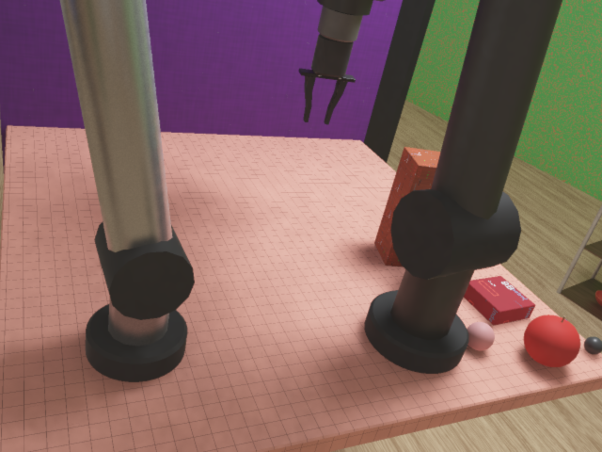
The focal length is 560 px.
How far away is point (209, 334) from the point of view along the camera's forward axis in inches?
27.95

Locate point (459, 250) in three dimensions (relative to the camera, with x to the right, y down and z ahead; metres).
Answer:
(0.179, 0.028, 0.634)

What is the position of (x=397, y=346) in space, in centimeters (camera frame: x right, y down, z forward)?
(12.3, 15.3, 71.6)

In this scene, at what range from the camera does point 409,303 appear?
2.371ft

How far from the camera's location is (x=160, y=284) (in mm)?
571

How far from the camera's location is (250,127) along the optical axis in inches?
51.72

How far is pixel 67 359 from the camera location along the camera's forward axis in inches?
24.78

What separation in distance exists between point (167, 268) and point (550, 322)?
1.729 ft

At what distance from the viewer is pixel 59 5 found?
3.392 feet

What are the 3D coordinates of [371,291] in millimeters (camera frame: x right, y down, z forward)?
(108, 101, 866)

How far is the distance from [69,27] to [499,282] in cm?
73.2

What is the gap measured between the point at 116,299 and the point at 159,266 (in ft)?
0.17

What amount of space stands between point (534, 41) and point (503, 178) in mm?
150

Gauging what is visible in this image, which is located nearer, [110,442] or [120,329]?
[110,442]

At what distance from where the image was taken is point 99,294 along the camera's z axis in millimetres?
734

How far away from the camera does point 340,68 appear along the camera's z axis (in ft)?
2.88

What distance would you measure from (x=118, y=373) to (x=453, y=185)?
0.42 meters

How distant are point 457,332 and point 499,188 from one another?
22.1 centimetres

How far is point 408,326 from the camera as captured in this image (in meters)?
0.73
